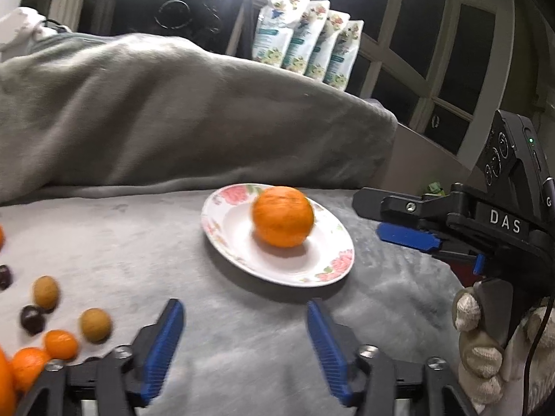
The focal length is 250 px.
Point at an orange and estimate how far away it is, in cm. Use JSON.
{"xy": [282, 212], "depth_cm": 25.1}
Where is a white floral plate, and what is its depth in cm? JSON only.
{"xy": [325, 257], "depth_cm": 27.7}
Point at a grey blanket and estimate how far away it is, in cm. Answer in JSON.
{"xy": [152, 114], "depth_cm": 26.6}
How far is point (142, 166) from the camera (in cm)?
30.6
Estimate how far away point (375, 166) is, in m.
0.48
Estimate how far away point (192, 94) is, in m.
0.26
